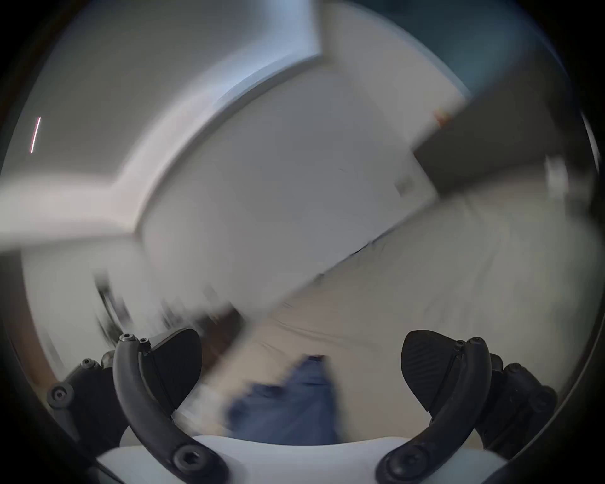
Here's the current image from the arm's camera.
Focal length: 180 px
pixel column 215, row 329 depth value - 4.4 ft
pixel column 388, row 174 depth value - 4.4 ft
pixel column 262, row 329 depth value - 4.2 ft
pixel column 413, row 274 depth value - 1.8 ft
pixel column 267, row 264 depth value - 5.3 ft
